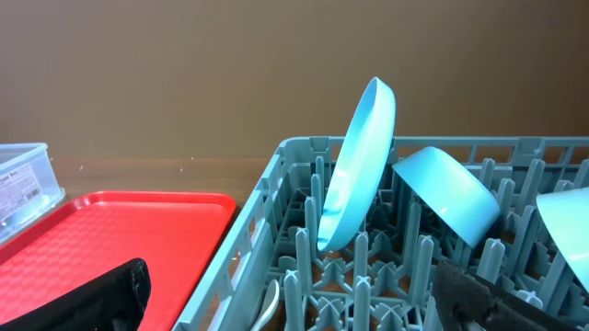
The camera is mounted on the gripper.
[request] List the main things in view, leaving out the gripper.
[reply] dish rack, light blue dishes, red tray, clear plastic container
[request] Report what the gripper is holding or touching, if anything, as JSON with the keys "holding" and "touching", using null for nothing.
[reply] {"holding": null, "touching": null}
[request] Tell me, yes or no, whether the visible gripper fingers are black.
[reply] Yes, they're black.
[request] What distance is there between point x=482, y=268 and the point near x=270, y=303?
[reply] 7.4 inches
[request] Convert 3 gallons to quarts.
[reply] 12 quarts
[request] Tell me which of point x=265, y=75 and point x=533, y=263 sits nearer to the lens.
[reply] Point x=533, y=263
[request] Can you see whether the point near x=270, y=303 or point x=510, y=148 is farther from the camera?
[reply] Point x=510, y=148
